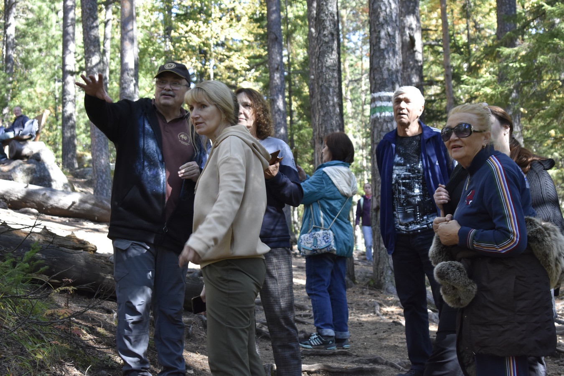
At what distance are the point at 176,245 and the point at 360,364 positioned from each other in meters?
2.31

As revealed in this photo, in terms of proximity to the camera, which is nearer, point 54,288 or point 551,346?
point 551,346

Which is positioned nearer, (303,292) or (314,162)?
(303,292)

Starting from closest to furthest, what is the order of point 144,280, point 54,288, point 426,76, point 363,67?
point 144,280 → point 54,288 → point 426,76 → point 363,67

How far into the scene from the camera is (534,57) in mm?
12484

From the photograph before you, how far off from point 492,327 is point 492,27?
108 ft

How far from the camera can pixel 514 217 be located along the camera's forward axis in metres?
2.77

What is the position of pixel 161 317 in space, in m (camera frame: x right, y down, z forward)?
(-0.92, 0.99, 3.96)

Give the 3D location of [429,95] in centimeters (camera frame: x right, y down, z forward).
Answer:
(572, -357, 2005)

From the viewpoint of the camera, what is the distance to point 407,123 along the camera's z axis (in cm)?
466

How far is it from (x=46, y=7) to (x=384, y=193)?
33.6 m

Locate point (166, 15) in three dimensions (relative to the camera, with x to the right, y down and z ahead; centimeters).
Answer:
(-592, -879, 2641)

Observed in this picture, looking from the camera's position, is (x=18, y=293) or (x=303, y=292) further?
(x=303, y=292)

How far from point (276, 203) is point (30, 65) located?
109ft

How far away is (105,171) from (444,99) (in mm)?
13025

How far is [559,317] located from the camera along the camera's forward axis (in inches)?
290

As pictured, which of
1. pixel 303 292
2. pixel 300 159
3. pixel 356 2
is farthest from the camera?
pixel 356 2

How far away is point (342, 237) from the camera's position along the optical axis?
5887 mm

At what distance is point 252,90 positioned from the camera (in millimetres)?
4109

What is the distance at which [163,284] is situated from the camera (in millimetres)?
3971

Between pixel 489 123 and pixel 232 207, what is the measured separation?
169 cm

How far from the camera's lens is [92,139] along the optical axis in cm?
1728

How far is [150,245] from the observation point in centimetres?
391
